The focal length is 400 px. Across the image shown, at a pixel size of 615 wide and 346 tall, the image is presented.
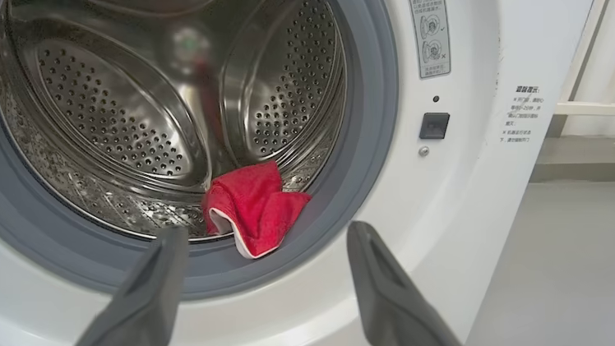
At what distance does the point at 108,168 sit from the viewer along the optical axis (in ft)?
2.17

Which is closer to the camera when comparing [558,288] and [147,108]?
[147,108]

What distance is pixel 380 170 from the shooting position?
34.4 cm

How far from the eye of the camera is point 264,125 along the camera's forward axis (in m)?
0.68

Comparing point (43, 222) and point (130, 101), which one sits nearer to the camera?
point (43, 222)

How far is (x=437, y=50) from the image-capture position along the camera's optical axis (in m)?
0.31

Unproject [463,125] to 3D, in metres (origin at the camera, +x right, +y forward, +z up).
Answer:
(0.129, 0.340, 0.039)

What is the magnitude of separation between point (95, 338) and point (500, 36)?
1.034ft

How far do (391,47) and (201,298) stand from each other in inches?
10.56

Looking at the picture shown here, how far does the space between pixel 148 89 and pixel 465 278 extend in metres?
0.52

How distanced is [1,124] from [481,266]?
0.46 meters

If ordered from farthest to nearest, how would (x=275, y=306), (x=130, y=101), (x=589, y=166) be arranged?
(x=589, y=166), (x=130, y=101), (x=275, y=306)

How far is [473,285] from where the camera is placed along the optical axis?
0.41 metres

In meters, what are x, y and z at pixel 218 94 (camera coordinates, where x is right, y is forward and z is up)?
(-0.142, 0.638, 0.123)

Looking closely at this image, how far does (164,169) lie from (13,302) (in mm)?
394

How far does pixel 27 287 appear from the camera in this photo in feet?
1.03

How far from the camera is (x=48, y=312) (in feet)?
1.07

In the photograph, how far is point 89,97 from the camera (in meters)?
0.62

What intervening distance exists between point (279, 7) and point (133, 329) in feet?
1.95

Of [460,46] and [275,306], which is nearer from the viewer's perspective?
[460,46]

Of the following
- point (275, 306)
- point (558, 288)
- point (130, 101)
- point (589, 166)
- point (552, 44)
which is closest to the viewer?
point (552, 44)

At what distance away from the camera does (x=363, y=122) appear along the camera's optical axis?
12.63 inches

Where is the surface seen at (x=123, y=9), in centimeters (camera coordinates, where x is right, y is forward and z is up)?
(-26.2, 56.4, 23.4)
